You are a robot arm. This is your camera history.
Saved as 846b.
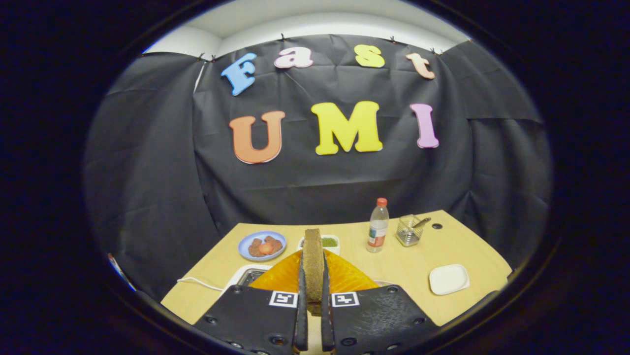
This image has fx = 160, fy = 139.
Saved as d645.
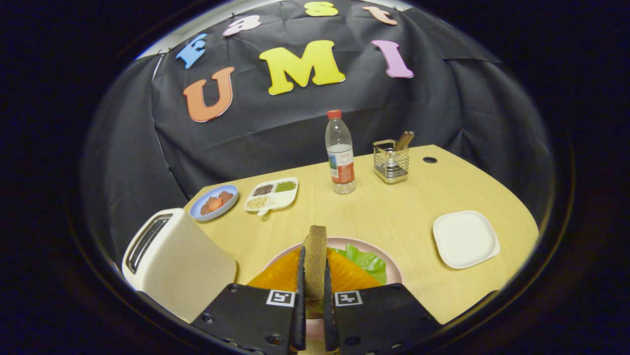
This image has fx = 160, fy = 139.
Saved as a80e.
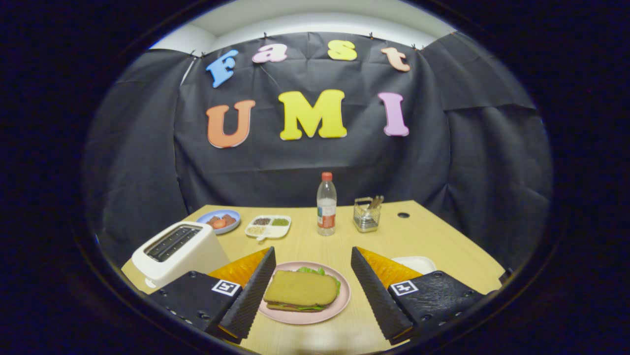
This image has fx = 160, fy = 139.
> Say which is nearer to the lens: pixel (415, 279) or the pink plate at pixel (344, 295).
It's pixel (415, 279).
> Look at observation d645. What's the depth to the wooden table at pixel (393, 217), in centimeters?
About 30.2 cm.
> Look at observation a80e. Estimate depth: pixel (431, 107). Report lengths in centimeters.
Pixel (431, 107) sits about 71.1 cm away.
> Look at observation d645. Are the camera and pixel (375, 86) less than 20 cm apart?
no
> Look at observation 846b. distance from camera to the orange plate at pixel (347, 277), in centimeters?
Roughly 8.5 cm.
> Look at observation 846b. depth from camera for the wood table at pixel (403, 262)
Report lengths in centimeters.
I'd say 41.6 cm.
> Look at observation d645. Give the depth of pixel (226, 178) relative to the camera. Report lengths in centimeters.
Estimated at 72.1 cm.
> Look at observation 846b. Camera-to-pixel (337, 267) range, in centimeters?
Around 10.0 cm.
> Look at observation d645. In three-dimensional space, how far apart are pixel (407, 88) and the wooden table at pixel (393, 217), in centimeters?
~74.8 cm
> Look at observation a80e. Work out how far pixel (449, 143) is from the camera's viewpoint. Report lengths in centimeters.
That's 74.3 cm.
